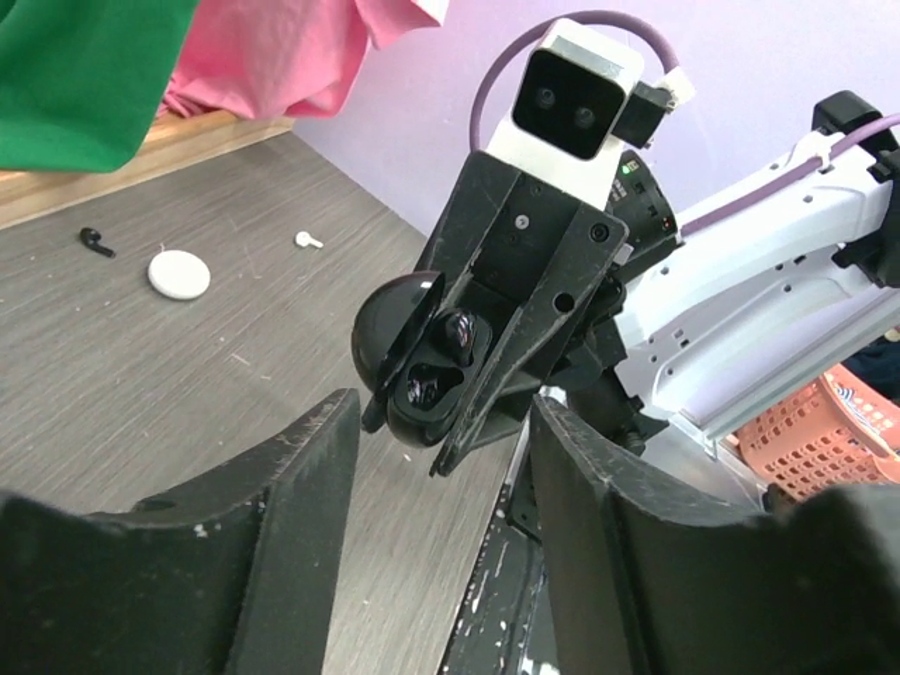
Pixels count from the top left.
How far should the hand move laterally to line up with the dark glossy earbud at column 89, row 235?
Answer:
Left: 30.5 cm
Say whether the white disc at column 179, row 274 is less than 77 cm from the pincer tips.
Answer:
Yep
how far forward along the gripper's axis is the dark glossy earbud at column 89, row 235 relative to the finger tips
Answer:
27.9 cm
